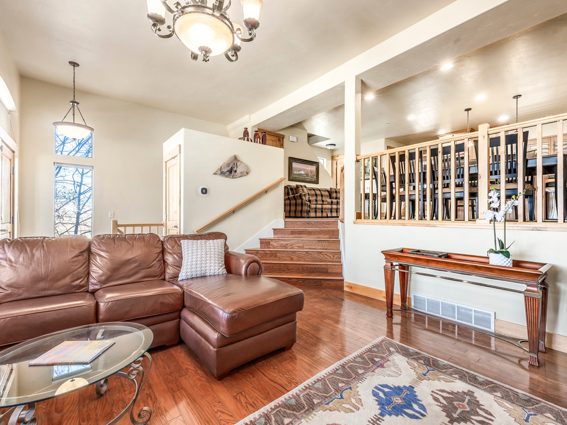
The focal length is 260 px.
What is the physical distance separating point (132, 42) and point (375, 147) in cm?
665

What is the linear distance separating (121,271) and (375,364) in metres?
2.26

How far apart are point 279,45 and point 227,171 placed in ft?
6.53

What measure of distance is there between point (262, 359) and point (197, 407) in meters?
0.58

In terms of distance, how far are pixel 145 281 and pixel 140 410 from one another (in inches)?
47.8

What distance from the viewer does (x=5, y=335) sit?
1647 millimetres

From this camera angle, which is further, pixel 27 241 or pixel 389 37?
pixel 389 37

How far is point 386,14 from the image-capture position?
9.39 ft

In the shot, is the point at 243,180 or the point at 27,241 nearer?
the point at 27,241

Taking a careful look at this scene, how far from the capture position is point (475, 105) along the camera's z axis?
518cm

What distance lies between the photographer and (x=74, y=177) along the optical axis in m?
4.68

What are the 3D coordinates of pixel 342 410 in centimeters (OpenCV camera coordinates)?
(32, 108, 144)

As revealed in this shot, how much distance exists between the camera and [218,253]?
275 cm

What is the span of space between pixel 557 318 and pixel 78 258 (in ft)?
13.1

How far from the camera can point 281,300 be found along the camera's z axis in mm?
1964

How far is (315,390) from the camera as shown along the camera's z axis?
5.27 ft

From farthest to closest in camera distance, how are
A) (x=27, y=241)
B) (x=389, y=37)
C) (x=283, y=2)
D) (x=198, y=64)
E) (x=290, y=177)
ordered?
(x=290, y=177) → (x=198, y=64) → (x=389, y=37) → (x=283, y=2) → (x=27, y=241)

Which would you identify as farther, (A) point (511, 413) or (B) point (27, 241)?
(B) point (27, 241)

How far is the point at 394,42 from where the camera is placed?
319 cm

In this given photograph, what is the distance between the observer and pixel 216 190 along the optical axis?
430cm

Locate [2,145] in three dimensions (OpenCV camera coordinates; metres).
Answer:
(-3.50, -0.83, 3.32)

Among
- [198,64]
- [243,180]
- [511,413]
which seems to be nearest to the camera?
[511,413]

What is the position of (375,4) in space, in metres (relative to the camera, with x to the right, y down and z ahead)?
(0.96, -2.16, 2.72)
